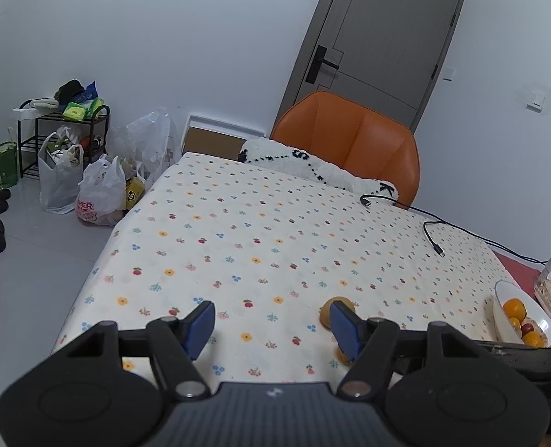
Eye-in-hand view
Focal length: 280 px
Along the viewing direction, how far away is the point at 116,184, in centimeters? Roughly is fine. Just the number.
116
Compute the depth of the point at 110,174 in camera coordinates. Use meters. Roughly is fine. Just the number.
1.13
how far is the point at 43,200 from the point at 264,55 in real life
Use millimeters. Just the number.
1482
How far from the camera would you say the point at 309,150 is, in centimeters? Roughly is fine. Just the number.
88
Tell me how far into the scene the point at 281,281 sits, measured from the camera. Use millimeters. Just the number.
247
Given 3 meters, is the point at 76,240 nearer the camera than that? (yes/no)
yes
